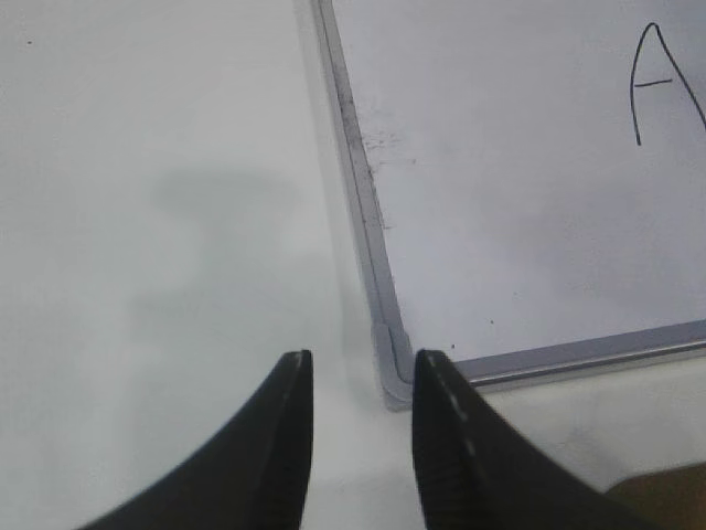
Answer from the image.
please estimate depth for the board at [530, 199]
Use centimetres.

36 centimetres

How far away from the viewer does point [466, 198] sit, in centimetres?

37 centimetres

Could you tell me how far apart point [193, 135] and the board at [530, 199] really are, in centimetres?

25 centimetres

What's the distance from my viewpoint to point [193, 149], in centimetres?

41 centimetres

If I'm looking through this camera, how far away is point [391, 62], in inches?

17 inches

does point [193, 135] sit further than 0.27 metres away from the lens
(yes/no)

yes

